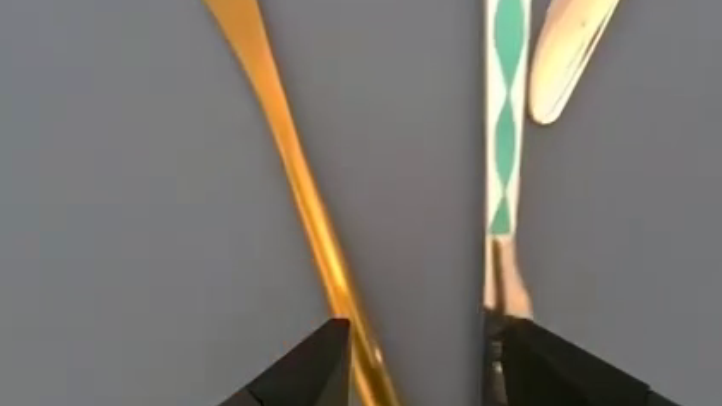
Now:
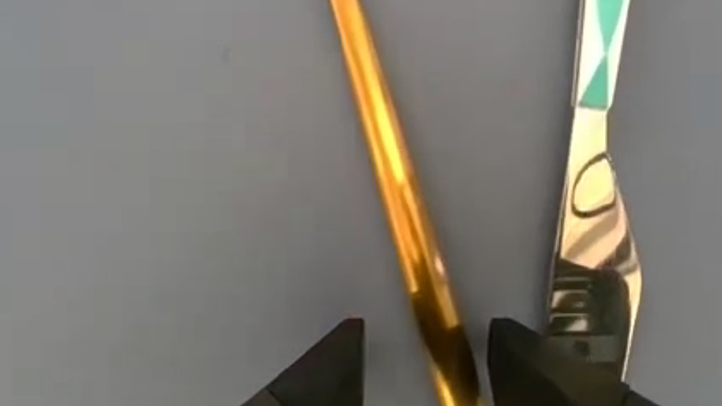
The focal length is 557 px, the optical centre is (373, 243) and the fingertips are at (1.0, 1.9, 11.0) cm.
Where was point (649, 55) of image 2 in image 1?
[543, 209]
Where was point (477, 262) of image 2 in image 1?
[413, 360]
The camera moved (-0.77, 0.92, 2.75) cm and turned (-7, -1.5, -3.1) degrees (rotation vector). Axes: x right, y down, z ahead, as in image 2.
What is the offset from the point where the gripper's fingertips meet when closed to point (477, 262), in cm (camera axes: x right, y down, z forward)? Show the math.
Same point in image 1: (413, 360)
Lens distortion: small
Corrected for the turn = (413, 360) rotated by (7, 1.5, 3.1) degrees = (422, 293)
Shift in x = 422 - 477 = -55 px
Pixels from centre = 422 - 373 = 49 px
Depth = (focal length × move right - pixels from centre × move ahead) / shift = (557 × (-0.77) - 49 × 2.75) / (-55) = (-428.89 - 134.75) / (-55) = -563.64 / (-55) = 10.2 cm
Right of the camera = (x - centre x) × depth / focal length = (477 - 373) × 10.2 / 557 = 1.9 cm
Down from the camera = (y - centre y) × depth / focal length = (262 - 243) × 10.2 / 557 = 0.3 cm
Offset = (right, down, depth) - fingertips = (1.9, 0.3, 10.2) - (1.0, 1.9, 11.0) = (0.9, -1.6, -0.8) cm
Would closing now pinch that exact spot? maybe
